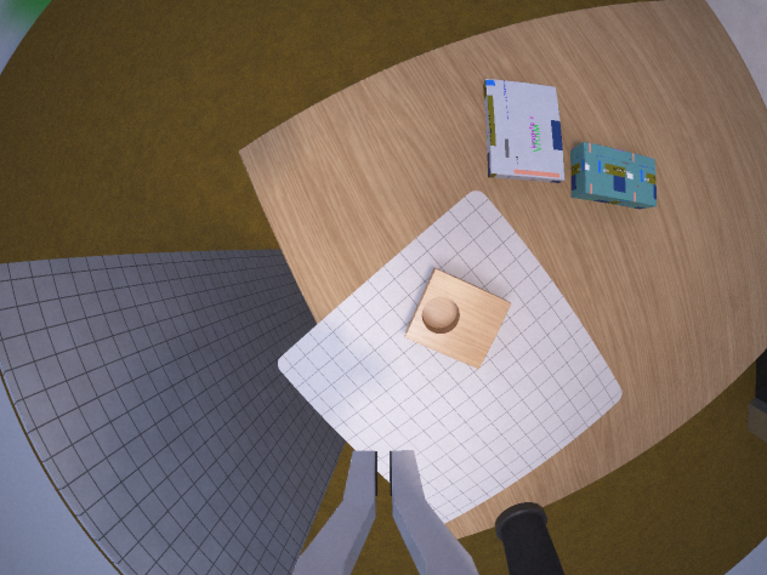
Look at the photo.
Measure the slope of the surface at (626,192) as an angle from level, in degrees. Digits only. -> 1
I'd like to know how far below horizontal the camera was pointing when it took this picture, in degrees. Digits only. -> 81
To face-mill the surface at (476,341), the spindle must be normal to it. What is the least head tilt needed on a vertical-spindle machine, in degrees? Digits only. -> 0
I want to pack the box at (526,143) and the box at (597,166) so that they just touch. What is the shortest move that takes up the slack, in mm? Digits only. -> 19
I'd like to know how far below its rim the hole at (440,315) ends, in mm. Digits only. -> 29
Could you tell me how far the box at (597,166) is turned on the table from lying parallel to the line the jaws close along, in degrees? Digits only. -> 3
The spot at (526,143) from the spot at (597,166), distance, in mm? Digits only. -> 95
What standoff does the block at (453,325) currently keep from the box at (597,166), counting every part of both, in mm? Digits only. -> 164
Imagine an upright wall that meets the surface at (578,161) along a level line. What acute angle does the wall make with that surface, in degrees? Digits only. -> 0
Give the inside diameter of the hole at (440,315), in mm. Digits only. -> 44
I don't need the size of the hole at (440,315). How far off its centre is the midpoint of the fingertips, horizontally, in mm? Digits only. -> 41
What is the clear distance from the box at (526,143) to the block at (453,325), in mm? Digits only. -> 133
